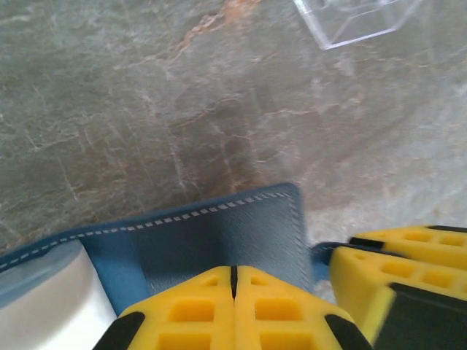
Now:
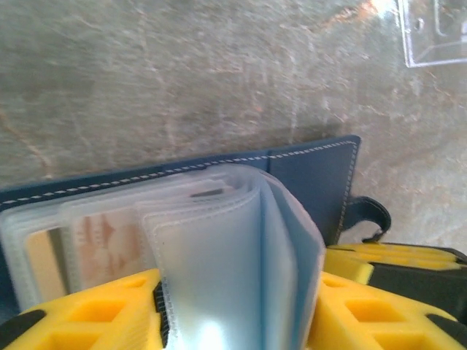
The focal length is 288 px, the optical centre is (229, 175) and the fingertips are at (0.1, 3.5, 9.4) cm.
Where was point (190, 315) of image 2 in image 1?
out of view
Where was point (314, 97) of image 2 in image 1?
[196, 127]
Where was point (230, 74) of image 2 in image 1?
[64, 143]
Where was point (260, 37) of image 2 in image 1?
[90, 91]
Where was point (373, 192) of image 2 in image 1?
[323, 194]
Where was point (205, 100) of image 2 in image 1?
[41, 181]
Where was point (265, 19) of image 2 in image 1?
[87, 69]
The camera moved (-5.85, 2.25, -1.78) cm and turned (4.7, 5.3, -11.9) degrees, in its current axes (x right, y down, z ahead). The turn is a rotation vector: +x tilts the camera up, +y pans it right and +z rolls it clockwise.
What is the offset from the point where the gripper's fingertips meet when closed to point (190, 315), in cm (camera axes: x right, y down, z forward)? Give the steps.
In image 1: out of view, so can't triangulate
Depth ≈ 8.9 cm
Right of the camera = (x - centre x) × depth / focal length = (190 - 229) × 8.9 / 288 = -1.2 cm
Down from the camera = (y - centre y) × depth / focal length = (315 - 175) × 8.9 / 288 = 4.3 cm
From the fingertips = (right, down, depth) - fingertips = (-1.2, 4.3, 8.9) - (0.1, 3.5, 9.4) = (-1.3, 0.8, -0.5) cm
Between the fingers? yes
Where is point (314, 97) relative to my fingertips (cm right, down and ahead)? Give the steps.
In image 1: (196, 127)
Lens distortion: small
With the camera's turn undone = (196, 127) rotated by (-4.7, -5.3, 11.9) degrees = (178, 142)
Shift in x = 178 - 314 = -136 px
Pixels from centre = 178 - 229 = -51 px
Depth = (focal length × move right - pixels from centre × move ahead) / shift = (288 × (-5.85) - (-51) × (-1.78)) / (-136) = (-1684.8 - 90.78) / (-136) = -1775.58 / (-136) = 13.1 cm
Right of the camera = (x - centre x) × depth / focal length = (314 - 229) × 13.1 / 288 = 3.9 cm
Down from the camera = (y - centre y) × depth / focal length = (97 - 175) × 13.1 / 288 = -3.5 cm
From the fingertips = (right, down, depth) - fingertips = (3.9, -3.5, 13.1) - (0.1, 3.5, 9.4) = (3.8, -7.0, 3.7) cm
Between the fingers? no
